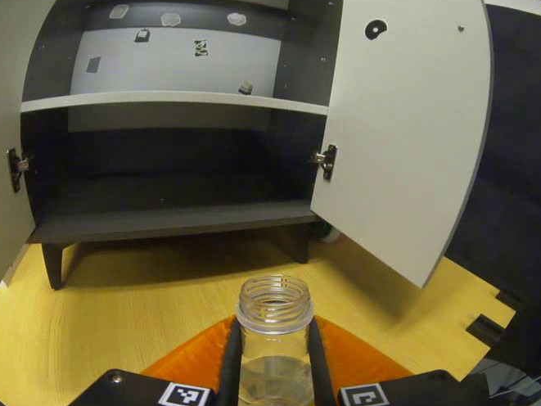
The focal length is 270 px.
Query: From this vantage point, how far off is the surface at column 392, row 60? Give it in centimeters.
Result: The depth is 25 centimeters.
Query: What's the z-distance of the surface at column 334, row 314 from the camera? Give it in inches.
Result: The surface at column 334, row 314 sits about 14 inches away.
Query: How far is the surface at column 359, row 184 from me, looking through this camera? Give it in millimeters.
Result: The depth is 330 millimeters.
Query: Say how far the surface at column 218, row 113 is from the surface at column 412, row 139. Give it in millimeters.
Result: About 432 millimeters.
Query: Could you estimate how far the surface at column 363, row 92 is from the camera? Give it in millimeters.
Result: The surface at column 363, row 92 sits about 306 millimeters away.
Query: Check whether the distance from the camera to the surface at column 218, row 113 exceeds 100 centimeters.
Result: No.
